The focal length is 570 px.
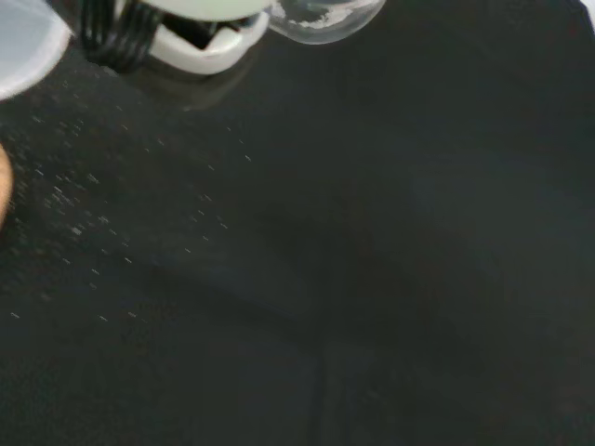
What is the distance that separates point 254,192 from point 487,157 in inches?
12.02

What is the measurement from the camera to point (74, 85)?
362 millimetres

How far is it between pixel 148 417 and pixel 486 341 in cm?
29.0

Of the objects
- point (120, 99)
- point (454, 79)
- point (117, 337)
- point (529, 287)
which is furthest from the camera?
point (454, 79)

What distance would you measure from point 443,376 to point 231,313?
0.582ft

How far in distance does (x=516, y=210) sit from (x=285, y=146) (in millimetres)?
277

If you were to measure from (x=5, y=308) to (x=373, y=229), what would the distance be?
0.270 meters

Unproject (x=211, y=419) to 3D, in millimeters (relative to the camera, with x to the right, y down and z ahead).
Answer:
(-49, 109, 317)

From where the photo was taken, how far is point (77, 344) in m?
0.296

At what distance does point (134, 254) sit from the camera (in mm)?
335

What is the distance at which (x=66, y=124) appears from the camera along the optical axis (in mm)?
347

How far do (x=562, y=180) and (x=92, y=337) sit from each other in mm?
566

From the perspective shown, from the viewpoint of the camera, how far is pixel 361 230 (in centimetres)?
44.8

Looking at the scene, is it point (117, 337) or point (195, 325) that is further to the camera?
point (195, 325)

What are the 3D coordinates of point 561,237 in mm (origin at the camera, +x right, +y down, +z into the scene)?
(279, 14, 611)

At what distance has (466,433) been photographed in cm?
41.4

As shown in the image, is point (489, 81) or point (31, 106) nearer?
point (31, 106)

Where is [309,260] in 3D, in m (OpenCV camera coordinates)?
(0.006, 0.026, 0.406)

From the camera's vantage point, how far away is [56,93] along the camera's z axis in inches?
13.88

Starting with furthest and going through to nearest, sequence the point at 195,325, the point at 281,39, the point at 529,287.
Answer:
the point at 529,287 > the point at 281,39 > the point at 195,325

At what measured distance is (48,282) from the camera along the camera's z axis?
0.991ft

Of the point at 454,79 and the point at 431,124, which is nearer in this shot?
the point at 431,124

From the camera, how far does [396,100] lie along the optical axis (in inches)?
21.81
